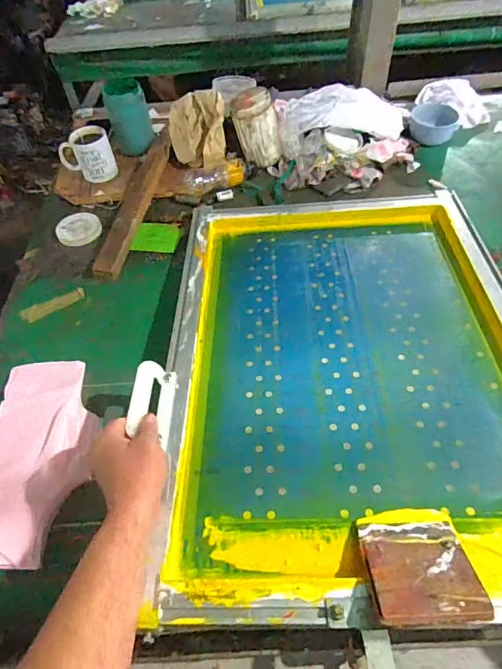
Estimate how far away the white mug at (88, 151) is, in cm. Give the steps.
Opposite edges: (79, 127), (98, 184)
Physical span ~ 13.7 cm
Span in the image = sqrt((98 - 79)**2 + (184 - 127)**2) = 60 px
Focal length ~ 440 px
Distance from the camera = focal length * physical span / span in the image = 440 * 13.7 / 60 = 100.5 cm
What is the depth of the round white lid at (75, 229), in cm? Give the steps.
Opposite edges: (55, 229), (102, 229)
Physical span ~ 10.1 cm
Span in the image = 102 - 55 = 47 px
Distance from the camera = focal length * physical span / span in the image = 440 * 10.1 / 47 = 94.6 cm
